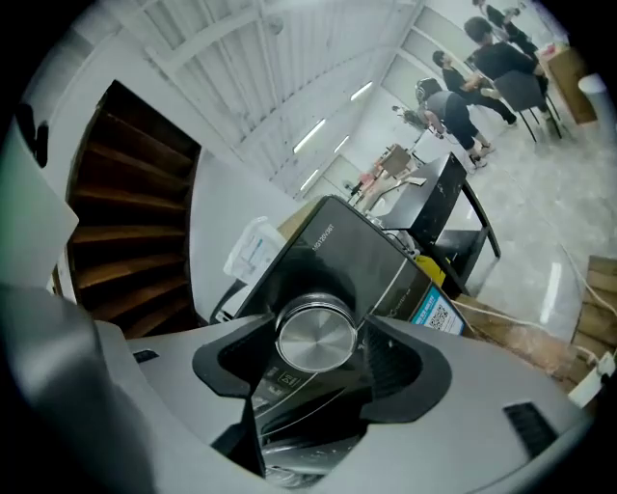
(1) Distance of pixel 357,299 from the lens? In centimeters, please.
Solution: 11.4 centimeters.
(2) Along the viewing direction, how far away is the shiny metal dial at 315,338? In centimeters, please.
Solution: 9.1 centimeters.
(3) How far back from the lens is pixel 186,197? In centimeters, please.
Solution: 129.7 centimeters.
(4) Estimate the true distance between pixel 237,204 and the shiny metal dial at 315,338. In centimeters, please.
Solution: 177.3 centimeters.
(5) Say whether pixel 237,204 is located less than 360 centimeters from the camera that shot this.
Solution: Yes.
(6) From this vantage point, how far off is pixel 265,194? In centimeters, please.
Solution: 165.5 centimeters.
